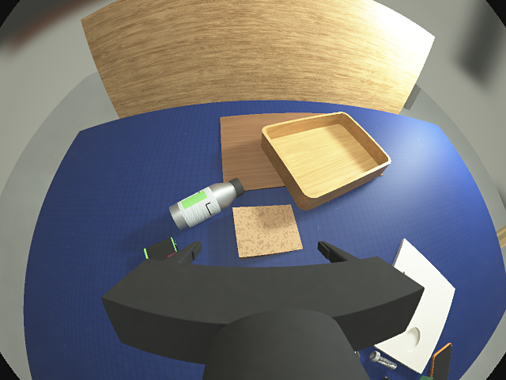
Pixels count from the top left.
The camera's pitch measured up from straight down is 32 degrees.
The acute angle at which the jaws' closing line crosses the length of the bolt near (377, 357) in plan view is 42 degrees.
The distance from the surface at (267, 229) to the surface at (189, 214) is 4.7 inches.
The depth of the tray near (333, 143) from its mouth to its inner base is 1.4 inches.
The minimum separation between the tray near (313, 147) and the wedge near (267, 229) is 0.3 inches.
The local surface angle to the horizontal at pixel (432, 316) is 0 degrees.
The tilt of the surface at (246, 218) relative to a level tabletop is 11 degrees.
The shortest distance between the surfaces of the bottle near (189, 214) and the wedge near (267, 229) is 0.2 inches.
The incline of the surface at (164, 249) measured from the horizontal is 0 degrees.
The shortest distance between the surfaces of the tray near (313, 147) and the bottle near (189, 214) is 3.1 inches.
